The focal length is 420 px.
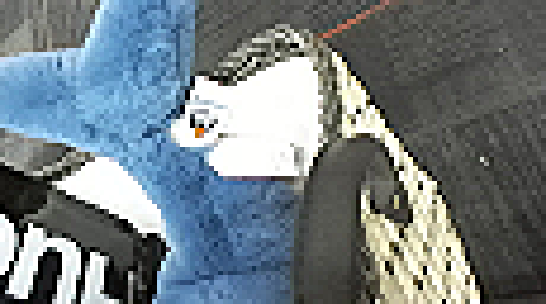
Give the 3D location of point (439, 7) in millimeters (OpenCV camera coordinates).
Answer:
(274, -240, 702)

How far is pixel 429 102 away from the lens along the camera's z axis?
0.697 m

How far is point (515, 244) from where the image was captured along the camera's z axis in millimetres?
621

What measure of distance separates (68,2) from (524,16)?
4.207 feet

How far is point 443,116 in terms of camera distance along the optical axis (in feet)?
2.243

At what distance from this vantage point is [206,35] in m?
0.968

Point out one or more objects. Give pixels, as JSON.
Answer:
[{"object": "blue plush toy", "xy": [144, 125]}, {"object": "basket", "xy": [386, 206]}]

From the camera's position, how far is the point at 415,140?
27.69 inches

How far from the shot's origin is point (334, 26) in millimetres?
799

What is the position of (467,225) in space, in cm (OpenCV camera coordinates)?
(29.0, 11.0, 65.2)

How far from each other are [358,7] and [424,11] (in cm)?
12.1

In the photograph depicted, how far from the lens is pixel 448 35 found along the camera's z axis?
691 millimetres

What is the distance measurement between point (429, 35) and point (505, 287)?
400mm

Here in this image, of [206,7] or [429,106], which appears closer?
[429,106]

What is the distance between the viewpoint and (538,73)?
24.56 inches

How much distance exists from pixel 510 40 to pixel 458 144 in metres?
0.172
